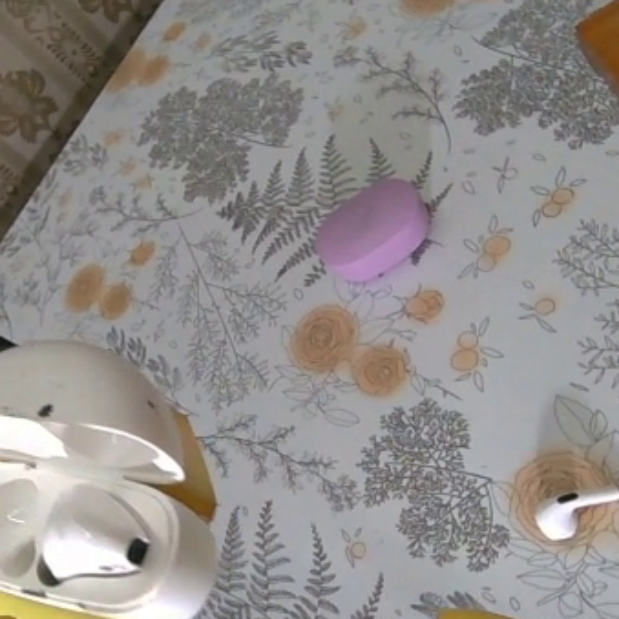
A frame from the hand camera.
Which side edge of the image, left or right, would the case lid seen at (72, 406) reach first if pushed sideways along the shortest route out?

left

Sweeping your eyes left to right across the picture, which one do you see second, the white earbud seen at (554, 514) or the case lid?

the white earbud

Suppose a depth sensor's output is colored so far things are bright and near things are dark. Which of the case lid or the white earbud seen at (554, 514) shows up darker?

the case lid

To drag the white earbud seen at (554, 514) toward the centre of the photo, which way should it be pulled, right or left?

left

